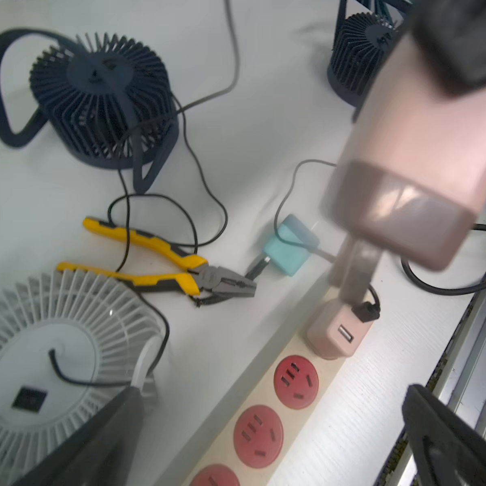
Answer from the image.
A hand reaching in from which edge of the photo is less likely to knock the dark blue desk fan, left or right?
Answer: Right
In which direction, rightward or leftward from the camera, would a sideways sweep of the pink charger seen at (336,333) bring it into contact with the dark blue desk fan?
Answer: Leftward
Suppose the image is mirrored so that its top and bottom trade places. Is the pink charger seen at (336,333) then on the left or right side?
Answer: Right
